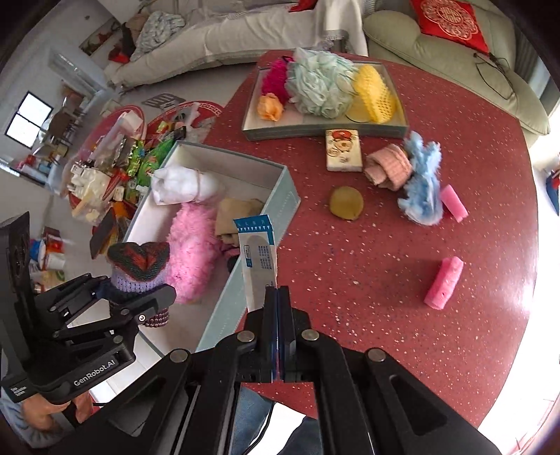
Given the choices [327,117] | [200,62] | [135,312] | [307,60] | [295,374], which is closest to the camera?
[295,374]

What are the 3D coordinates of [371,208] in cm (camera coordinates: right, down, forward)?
(14.4, -4.5, 29.4)

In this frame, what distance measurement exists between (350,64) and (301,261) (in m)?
0.34

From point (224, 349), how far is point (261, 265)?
7.0 cm

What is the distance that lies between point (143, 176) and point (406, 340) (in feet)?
2.52

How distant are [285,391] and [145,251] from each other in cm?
28.0

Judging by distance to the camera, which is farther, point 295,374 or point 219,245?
point 219,245

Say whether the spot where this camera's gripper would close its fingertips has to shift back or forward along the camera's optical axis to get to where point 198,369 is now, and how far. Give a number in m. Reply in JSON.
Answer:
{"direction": "back", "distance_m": 0.061}

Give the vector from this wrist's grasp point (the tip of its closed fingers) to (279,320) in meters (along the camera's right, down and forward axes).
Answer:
(0.001, 0.001, -0.035)

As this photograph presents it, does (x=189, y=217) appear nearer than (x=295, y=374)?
No

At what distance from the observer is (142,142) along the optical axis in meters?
0.61

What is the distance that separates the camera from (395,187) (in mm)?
264

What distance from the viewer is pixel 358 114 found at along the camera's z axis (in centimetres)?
32.4

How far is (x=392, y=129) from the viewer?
0.929 ft

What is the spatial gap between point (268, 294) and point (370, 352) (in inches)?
2.42

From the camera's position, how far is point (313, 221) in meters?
0.32

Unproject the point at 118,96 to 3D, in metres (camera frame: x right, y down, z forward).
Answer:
(-2.379, -2.175, 2.083)

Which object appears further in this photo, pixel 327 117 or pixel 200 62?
pixel 200 62

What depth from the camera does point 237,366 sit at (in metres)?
0.07

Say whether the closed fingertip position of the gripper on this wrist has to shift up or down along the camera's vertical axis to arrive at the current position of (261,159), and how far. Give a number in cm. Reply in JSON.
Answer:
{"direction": "up", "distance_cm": 13.1}

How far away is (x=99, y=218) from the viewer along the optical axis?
2.200 feet

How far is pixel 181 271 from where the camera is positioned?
0.26m

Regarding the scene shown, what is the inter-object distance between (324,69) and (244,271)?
12.78 inches

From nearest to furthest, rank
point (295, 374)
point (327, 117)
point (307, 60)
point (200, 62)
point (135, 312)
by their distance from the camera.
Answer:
point (295, 374)
point (135, 312)
point (307, 60)
point (327, 117)
point (200, 62)

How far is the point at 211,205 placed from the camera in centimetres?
35.9

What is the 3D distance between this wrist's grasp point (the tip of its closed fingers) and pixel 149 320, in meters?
0.11

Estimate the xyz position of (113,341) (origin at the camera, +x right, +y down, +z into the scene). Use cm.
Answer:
(-9.5, 6.0, 8.9)
